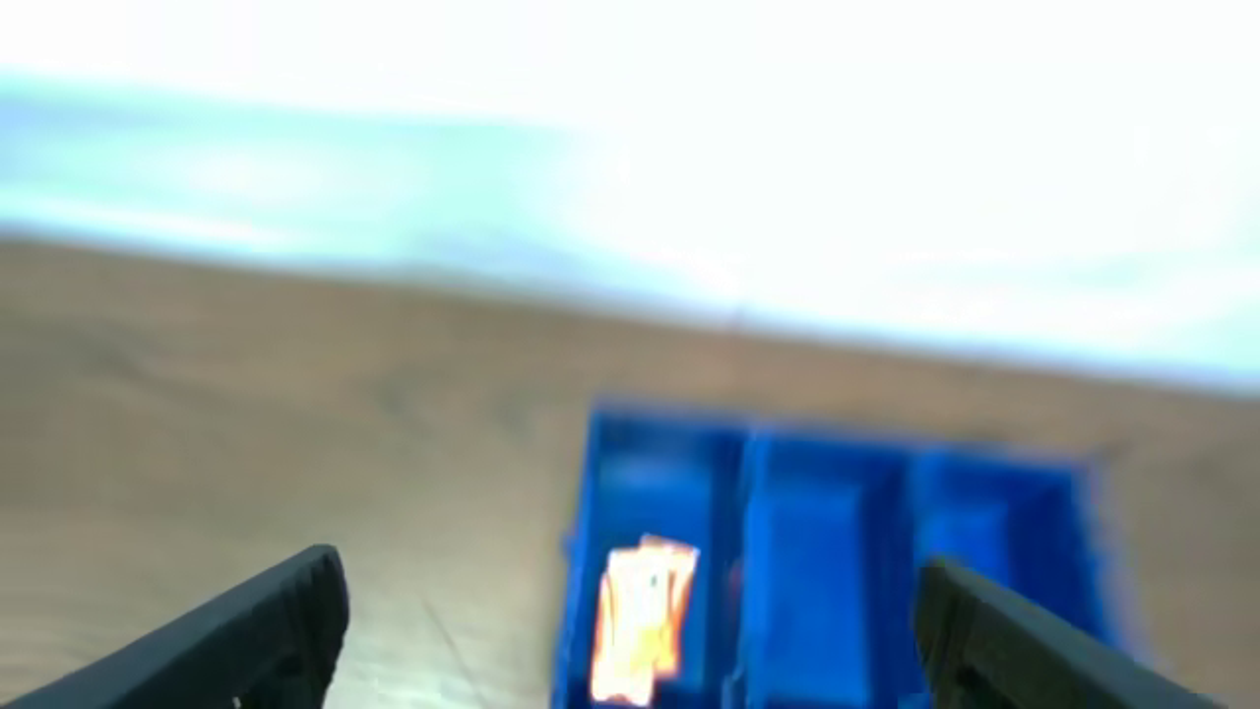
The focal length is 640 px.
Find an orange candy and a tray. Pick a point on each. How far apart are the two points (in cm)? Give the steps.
Orange candy: at (644, 615), depth: about 34.7 cm
Tray: at (827, 572), depth: about 41.2 cm
Gap across the image: about 12.2 cm
Depth gap = 41.2 - 34.7 = 6.5 cm
Straight-line distance = sqrt(gap across the image^2 + depth gap^2) = sqrt(12.2^2 + 6.5^2) = 13.8 cm
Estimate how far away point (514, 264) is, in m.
0.461
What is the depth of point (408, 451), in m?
0.431
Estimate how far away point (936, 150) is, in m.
0.327
